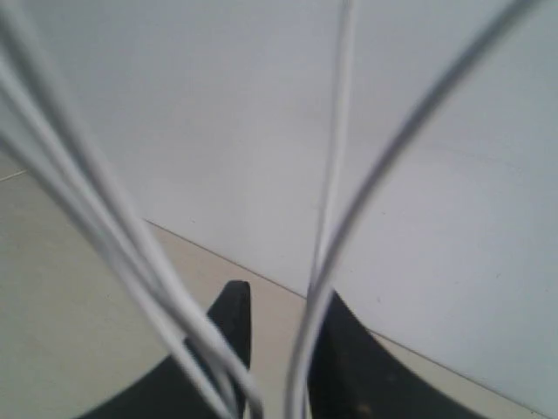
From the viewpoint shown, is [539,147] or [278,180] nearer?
[539,147]

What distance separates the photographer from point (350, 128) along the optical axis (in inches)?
14.52

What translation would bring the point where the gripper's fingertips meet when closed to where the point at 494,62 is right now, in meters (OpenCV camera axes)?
(0.146, -0.119, 0.171)

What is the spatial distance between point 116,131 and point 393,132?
360 millimetres

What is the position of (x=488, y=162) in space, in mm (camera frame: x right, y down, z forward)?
(156, -22, 320)

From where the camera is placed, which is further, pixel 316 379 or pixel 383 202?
pixel 383 202

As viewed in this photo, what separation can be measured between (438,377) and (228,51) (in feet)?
1.202

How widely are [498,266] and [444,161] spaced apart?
0.098 meters

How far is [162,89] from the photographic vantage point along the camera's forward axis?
471mm

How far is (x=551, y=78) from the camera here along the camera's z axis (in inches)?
10.93

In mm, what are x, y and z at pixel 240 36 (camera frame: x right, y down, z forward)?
(-34, -141, 390)

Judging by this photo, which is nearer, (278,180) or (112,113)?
(278,180)

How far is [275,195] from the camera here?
448 millimetres

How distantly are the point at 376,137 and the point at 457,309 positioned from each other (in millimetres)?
172

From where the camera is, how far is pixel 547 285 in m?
0.335

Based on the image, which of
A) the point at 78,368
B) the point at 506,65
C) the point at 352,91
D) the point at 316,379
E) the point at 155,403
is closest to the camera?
the point at 155,403

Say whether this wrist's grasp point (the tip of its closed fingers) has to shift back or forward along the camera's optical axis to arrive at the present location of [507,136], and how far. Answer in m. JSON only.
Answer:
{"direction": "forward", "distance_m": 0.186}

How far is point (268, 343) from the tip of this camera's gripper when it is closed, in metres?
0.338

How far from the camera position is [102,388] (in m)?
0.386

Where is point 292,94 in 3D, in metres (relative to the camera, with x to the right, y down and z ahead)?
(0.013, -0.087, 0.386)

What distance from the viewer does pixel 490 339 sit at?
38.2 centimetres

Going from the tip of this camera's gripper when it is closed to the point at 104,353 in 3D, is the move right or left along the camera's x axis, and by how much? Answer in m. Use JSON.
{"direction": "left", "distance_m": 0.166}

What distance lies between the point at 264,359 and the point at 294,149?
205 millimetres

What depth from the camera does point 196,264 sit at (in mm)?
528

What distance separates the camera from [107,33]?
18.96 inches

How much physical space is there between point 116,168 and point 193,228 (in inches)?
5.48

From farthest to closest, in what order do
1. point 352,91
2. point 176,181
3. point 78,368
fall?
point 176,181 → point 78,368 → point 352,91
